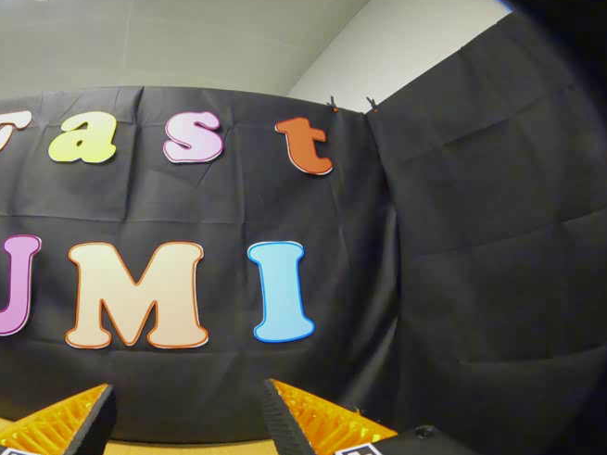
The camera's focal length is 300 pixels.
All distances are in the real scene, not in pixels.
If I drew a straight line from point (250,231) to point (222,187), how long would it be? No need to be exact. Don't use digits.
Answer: Fifteen centimetres
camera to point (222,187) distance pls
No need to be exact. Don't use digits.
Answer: Seventy-five centimetres
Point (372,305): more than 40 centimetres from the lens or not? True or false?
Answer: True
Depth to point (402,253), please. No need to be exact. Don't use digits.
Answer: Ninety-seven centimetres
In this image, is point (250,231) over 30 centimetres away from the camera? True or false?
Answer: True
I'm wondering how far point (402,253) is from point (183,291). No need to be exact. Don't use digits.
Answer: Seventy-one centimetres
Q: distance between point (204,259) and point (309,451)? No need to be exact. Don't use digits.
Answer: Sixty-four centimetres
